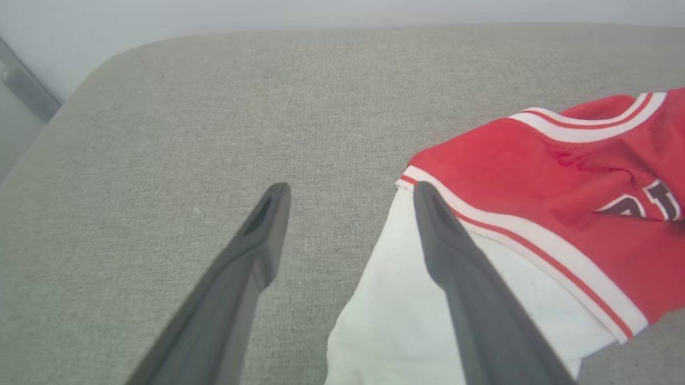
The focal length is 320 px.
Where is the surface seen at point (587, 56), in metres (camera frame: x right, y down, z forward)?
(0.256, -0.141, 0.295)

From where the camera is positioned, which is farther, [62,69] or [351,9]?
[62,69]

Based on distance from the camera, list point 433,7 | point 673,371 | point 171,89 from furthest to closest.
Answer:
point 433,7 → point 171,89 → point 673,371

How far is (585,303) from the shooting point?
15.1 centimetres

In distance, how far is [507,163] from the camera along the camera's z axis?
19.7cm

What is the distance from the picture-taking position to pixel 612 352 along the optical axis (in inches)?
6.24

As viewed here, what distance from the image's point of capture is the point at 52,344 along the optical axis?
18.8 cm

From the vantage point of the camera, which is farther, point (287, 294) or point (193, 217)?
point (193, 217)

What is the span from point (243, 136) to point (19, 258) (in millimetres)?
174

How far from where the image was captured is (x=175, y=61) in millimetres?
344

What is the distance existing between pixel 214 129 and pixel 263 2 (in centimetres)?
36.0

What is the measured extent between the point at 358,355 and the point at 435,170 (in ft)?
0.390

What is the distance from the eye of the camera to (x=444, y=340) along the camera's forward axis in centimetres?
16.9

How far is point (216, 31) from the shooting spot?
0.553 metres

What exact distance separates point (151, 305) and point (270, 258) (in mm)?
149

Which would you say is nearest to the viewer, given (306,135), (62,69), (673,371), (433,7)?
(673,371)

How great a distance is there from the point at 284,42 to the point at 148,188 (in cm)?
21.6

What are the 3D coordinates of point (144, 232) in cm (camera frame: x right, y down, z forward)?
(-13.3, 2.7, 21.9)

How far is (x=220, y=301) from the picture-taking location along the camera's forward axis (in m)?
0.069

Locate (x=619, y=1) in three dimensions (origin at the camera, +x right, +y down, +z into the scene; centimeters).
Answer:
(49.2, -33.9, 48.3)

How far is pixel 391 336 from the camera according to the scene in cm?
17.2

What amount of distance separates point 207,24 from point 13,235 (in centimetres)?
45.0

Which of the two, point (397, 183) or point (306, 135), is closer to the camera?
point (397, 183)
